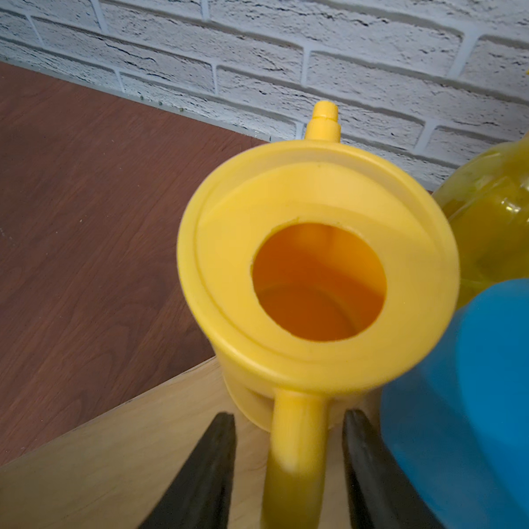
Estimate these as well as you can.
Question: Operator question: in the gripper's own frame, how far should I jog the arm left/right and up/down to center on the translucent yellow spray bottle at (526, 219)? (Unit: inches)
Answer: The in-plane displacement from the gripper axis to the translucent yellow spray bottle at (526, 219) amounts to 4.4 in right and 1.6 in up.

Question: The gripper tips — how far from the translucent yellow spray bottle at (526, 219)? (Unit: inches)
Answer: About 5.5 in from the translucent yellow spray bottle at (526, 219).

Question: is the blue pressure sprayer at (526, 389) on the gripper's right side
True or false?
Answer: True.

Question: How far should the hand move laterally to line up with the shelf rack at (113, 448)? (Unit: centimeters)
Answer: Approximately 10.1 cm left.

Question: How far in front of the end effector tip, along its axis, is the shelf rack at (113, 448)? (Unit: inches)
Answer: 1.7 in ahead.

